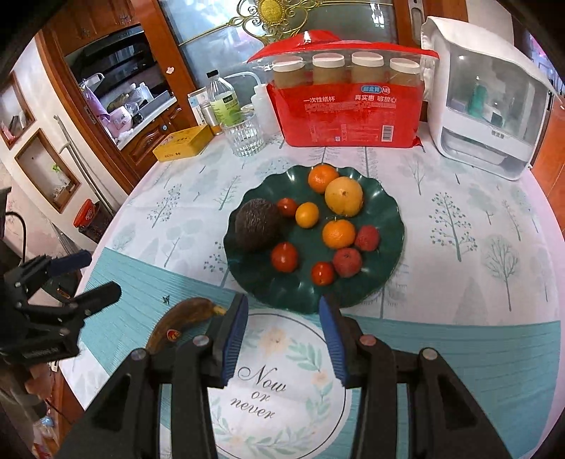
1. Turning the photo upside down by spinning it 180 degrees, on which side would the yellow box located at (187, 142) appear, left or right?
Right.
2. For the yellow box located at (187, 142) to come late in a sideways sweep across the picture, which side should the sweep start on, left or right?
Right.
